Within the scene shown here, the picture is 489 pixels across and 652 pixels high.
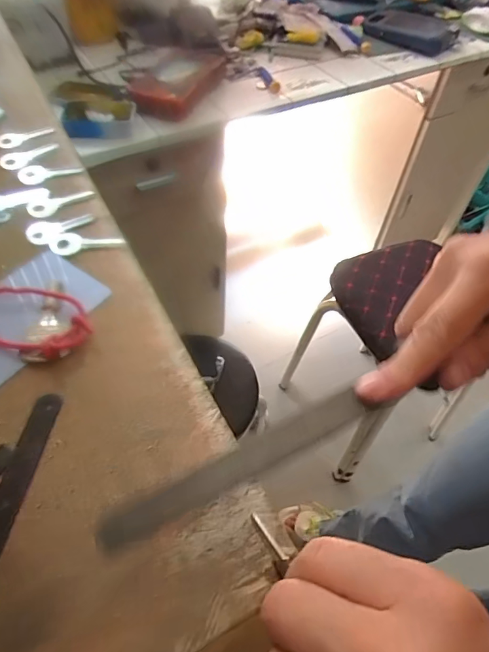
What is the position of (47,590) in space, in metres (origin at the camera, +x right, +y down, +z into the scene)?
(-0.073, 0.098, 0.162)

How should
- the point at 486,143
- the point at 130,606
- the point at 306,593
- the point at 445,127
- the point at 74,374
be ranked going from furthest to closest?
the point at 486,143, the point at 445,127, the point at 74,374, the point at 130,606, the point at 306,593

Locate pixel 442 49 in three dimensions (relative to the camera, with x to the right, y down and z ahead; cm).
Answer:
(38.1, -53.4, 84.9)

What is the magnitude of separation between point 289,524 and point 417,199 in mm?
892

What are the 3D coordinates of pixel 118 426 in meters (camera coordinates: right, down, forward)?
(-0.058, 0.046, 0.201)

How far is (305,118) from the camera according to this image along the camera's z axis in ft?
3.272

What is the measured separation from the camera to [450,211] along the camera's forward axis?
4.356 feet

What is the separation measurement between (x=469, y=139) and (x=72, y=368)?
4.025ft

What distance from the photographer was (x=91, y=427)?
0.656 ft

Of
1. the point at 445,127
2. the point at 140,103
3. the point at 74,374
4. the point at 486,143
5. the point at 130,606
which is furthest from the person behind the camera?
the point at 486,143

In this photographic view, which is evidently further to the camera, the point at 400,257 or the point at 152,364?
the point at 400,257

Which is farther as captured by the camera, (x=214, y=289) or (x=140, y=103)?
(x=214, y=289)

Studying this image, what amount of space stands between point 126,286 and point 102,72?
640 millimetres

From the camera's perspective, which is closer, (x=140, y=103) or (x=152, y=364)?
(x=152, y=364)

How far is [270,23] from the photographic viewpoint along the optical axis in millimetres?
874

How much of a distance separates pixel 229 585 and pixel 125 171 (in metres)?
0.607

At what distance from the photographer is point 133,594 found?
6.41 inches

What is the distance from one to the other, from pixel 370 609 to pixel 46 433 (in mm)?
148

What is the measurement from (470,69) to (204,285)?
0.746 m

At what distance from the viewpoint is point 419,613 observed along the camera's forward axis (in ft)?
0.375

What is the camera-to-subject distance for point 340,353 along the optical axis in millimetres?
1328

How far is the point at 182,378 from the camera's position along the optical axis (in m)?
0.218

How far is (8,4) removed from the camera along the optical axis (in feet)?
2.109
